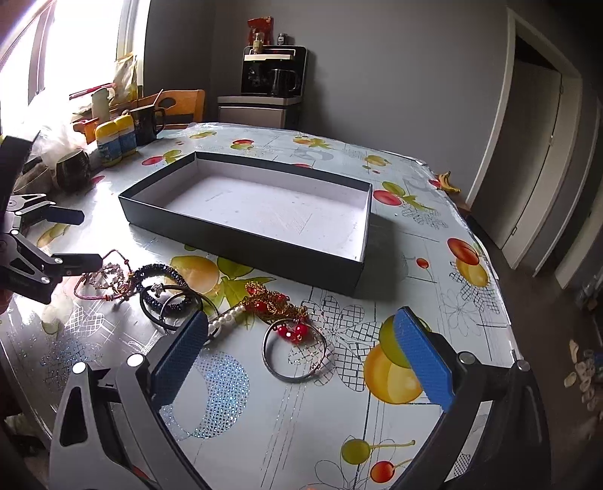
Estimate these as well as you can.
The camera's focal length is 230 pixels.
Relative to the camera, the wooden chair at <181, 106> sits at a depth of 70 centimeters.
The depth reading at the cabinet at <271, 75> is 108 centimeters.
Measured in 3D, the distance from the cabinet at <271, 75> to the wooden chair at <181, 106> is 66 centimeters.
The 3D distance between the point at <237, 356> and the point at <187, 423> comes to 6 centimeters.
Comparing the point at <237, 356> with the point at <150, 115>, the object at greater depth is the point at <150, 115>.
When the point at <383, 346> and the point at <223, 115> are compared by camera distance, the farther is the point at <223, 115>.
